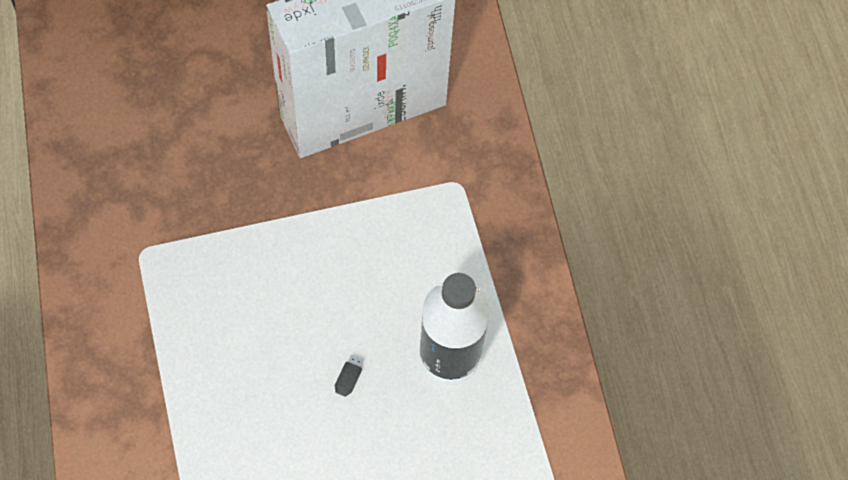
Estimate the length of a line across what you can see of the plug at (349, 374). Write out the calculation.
Actual size ≈ 4.1 cm
Endpoints: (340, 394), (357, 357)
Apparent size = √((357 − 340)² + (394 − 357)²) = 41 px
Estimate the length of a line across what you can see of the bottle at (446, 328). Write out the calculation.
Actual size ≈ 5.8 cm
Endpoints: (421, 326), (485, 331)
Apparent size = √((485 − 421)² + (331 − 326)²) = 64 px
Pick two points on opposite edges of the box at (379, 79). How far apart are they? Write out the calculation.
Actual size ≈ 18.3 cm
Endpoints: (275, 79), (447, 79)
Apparent size = 447 − 275 = 172 px
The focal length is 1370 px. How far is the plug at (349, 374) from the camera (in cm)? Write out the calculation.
Depth = focal length × actual size / apparent size = 1370 × 4.1 / 41 = 137.0 cm
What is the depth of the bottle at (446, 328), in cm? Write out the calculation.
Depth = focal length × actual size / apparent size = 1370 × 5.8 / 64 = 124.2 cm
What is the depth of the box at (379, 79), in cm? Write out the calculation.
Depth = focal length × actual size / apparent size = 1370 × 18.3 / 172 = 145.8 cm
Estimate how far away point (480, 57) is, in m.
1.517
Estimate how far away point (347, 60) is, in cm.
132.8
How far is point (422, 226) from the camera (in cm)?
142.1
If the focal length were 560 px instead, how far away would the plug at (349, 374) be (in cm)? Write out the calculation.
Depth = focal length × actual size / apparent size = 560 × 4.1 / 41 = 56.0 cm
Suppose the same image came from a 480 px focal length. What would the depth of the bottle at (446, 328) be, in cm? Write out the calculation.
Depth = focal length × actual size / apparent size = 480 × 5.8 / 64 = 43.5 cm
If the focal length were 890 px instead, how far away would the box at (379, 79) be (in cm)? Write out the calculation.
Depth = focal length × actual size / apparent size = 890 × 18.3 / 172 = 94.7 cm
